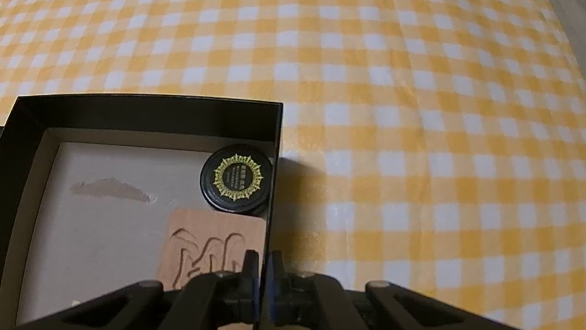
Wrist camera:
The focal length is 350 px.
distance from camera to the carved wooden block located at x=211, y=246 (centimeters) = 21.0
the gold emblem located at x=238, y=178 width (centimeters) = 3.1
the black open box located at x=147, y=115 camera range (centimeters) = 22.1
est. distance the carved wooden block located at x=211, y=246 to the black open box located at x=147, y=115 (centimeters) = 9.6
